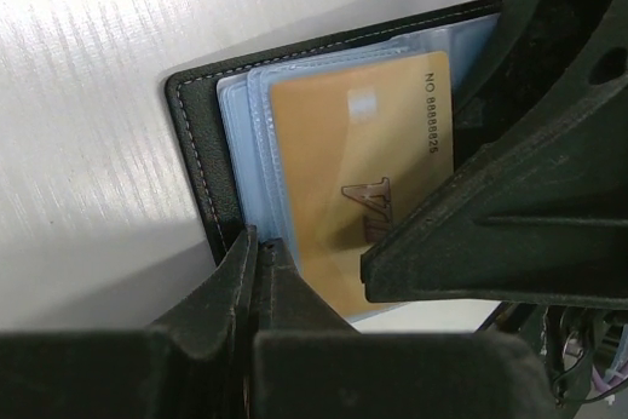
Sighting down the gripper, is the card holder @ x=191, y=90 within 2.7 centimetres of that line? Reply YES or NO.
NO
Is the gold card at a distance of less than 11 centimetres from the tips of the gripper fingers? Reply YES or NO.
YES
